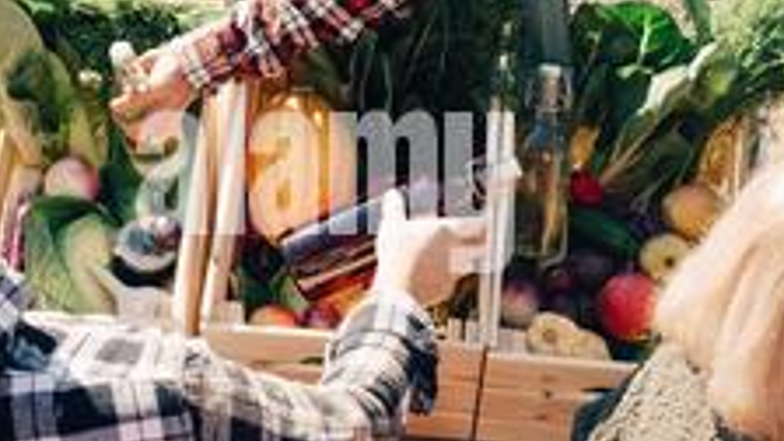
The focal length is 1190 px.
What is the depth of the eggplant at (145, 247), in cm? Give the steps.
Opposite edges: (111, 251), (178, 251)
Real size ≈ 12.9 cm
Size in pixels = 178 - 111 = 67 px
Distance from the camera = focal length · real size / size in pixels = 1190 · 12.9 / 67 = 229.1 cm
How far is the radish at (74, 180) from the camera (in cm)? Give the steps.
Opposite edges: (42, 178), (99, 179)
Real size ≈ 11.9 cm
Size in pixels = √((99 - 42)² + (179 - 178)²) = 57 px
Distance from the camera = focal length · real size / size in pixels = 1190 · 11.9 / 57 = 248.4 cm
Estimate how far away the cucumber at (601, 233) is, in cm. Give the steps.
Opposite edges: (569, 221), (642, 241)
Real size ≈ 15.4 cm
Size in pixels = √((642 - 569)² + (241 - 221)²) = 76 px
Distance from the camera = focal length · real size / size in pixels = 1190 · 15.4 / 76 = 241.1 cm
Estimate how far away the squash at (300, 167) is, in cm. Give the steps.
Opposite edges: (282, 93), (282, 238)
Real size ≈ 29.2 cm
Size in pixels = 238 - 93 = 145 px
Distance from the camera = focal length · real size / size in pixels = 1190 · 29.2 / 145 = 239.6 cm
